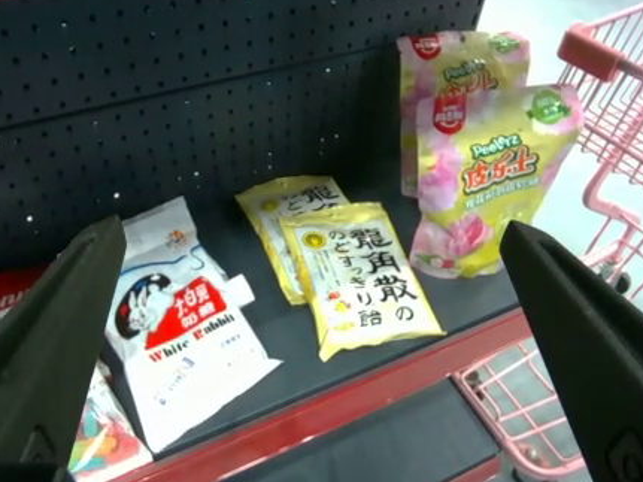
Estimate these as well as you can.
the surface at [597, 348] depth estimate	9.3 centimeters
the surface at [185, 144] depth (from camera)	55.2 centimeters
the surface at [463, 405] camera range	88.2 centimeters
depth of the surface at [308, 351]	48.8 centimeters
dist the surface at [597, 348] to the surface at [5, 235]	58.0 centimeters
direct distance the surface at [515, 151]–the surface at [440, 166]	7.8 centimeters
camera range to the surface at [515, 151]	50.2 centimeters
the surface at [308, 351] to the surface at [185, 144] dist	27.1 centimeters
